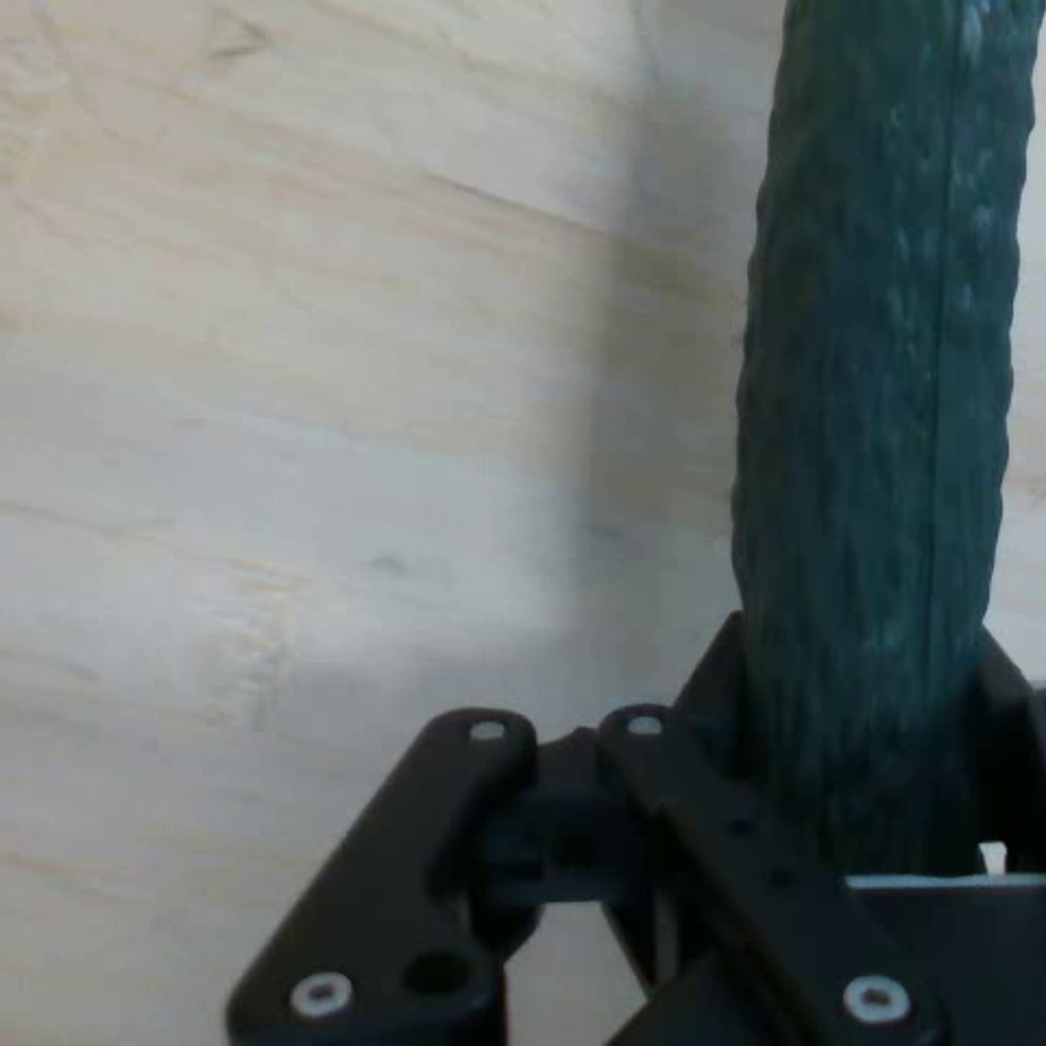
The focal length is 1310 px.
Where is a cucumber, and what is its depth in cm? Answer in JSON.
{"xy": [877, 458], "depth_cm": 16.2}
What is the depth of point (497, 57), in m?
0.23
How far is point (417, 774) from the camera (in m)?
0.14
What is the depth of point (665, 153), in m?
0.24
